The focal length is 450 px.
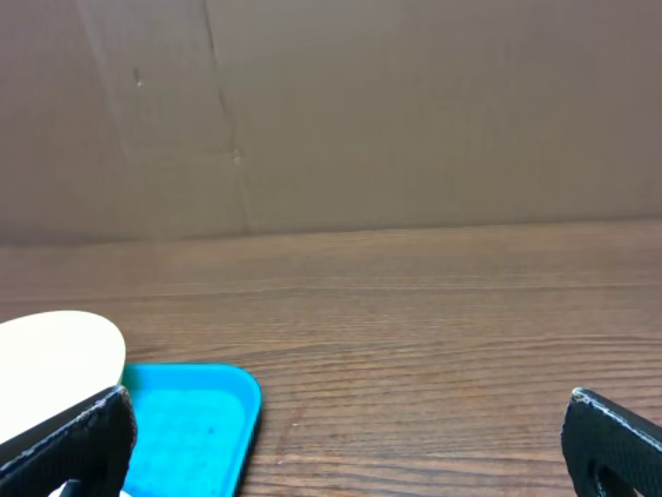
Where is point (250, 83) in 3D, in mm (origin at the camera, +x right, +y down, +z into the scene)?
(-99, -203, 552)

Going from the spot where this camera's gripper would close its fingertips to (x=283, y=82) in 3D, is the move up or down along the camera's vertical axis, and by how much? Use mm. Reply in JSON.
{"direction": "up", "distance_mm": 238}

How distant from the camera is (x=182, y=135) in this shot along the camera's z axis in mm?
591

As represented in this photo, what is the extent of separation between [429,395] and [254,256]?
1.057 ft

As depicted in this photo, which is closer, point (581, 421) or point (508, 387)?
point (581, 421)

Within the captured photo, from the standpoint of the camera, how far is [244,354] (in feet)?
1.336

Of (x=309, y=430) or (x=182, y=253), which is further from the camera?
(x=182, y=253)

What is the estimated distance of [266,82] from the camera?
0.550 metres

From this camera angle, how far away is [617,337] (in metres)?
0.378

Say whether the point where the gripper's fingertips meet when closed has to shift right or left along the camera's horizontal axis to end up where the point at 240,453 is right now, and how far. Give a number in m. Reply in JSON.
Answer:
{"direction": "left", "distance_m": 0.062}

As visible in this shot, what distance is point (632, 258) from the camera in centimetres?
49.6

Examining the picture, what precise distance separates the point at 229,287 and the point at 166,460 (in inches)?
9.28

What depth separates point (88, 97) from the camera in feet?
1.893

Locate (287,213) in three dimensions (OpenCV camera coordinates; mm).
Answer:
(-61, -49, 632)

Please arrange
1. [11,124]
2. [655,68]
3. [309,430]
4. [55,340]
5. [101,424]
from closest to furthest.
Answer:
1. [101,424]
2. [309,430]
3. [55,340]
4. [655,68]
5. [11,124]

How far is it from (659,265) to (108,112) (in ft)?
2.258

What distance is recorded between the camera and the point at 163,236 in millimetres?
666

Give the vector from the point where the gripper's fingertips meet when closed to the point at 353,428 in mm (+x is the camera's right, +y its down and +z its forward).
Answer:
(13, 94, 225)

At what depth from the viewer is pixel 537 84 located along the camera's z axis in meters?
0.523

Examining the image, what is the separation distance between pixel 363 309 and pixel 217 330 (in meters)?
0.146

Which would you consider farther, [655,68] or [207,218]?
[207,218]

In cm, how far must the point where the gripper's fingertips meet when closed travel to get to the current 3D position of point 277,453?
24.0

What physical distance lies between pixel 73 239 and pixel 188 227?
0.184m

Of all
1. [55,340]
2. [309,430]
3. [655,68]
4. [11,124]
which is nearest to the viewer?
[309,430]

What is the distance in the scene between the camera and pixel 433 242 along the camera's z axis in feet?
1.897

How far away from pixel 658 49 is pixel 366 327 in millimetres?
461

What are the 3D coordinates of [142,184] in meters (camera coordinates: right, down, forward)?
(-0.261, -0.089, 0.629)
